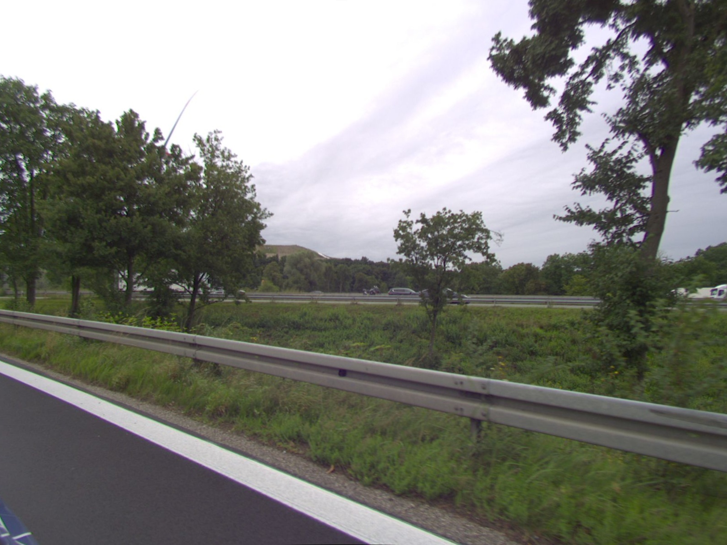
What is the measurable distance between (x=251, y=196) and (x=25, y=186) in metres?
12.2

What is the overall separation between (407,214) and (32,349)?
23883 millimetres

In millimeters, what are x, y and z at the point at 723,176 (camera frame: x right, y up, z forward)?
(5584, 1442, 7292)

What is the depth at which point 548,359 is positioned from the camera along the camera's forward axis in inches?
1165

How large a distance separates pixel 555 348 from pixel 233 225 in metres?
21.5

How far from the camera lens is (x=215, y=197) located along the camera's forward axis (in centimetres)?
2272

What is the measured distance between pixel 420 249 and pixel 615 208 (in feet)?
58.6

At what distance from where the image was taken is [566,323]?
32898mm

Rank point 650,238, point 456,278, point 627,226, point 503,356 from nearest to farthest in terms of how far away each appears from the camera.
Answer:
1. point 650,238
2. point 627,226
3. point 456,278
4. point 503,356

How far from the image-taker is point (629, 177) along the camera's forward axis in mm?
9137

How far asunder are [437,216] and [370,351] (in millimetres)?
10502

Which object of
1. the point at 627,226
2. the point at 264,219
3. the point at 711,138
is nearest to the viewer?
the point at 711,138

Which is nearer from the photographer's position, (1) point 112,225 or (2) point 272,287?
(1) point 112,225

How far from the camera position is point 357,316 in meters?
38.2

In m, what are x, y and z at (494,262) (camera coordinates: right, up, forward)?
(8.37, 0.62, 29.38)

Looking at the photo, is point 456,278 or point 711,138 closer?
point 711,138

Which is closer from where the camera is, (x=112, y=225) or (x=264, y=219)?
(x=112, y=225)

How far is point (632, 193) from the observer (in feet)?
29.8

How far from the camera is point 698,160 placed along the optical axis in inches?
282

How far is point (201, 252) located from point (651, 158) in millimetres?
17559

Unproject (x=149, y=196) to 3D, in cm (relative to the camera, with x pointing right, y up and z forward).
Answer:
(-747, 258, 1549)

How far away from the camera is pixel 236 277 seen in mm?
26197

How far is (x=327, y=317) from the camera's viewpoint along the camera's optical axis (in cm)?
3718
